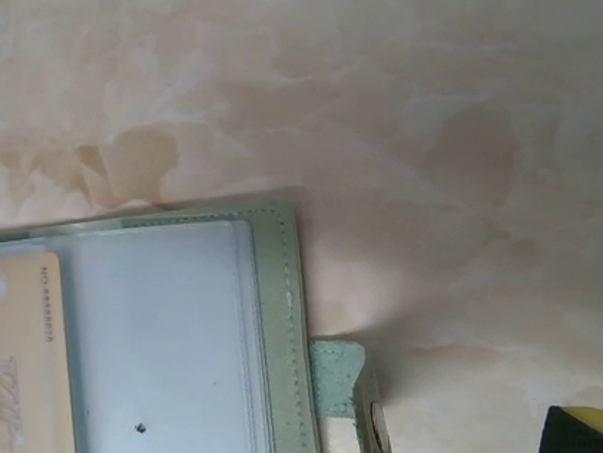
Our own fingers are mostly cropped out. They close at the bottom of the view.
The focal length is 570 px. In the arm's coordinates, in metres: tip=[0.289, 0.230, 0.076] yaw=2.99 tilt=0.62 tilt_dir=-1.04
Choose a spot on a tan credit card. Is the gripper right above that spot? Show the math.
Tan credit card: pixel (3, 301)
Where the gripper would land: (368, 355)
Error right in the image ≈ -0.125 m
Error up in the image ≈ 0.010 m
Image right, in the arm's axes = (cos(yaw), sin(yaw)) = (cos(2.99), sin(2.99)) = (-0.989, 0.151)
Image up, in the arm's axes = (-sin(yaw), cos(yaw)) = (-0.151, -0.989)
Move = error right * image right + error up * image up = -0.125 * (-0.989, 0.151) + 0.010 * (-0.151, -0.989) = (0.122, -0.029) m
Target = tip + move = (0.289, 0.230) + (0.122, -0.029) = (0.411, 0.201) m
Distance to move = sqrt(0.122^2 + (-0.029)^2) = 0.125 m
Lined up (within 0.02 m)? 0.125 >= 0.02, so no
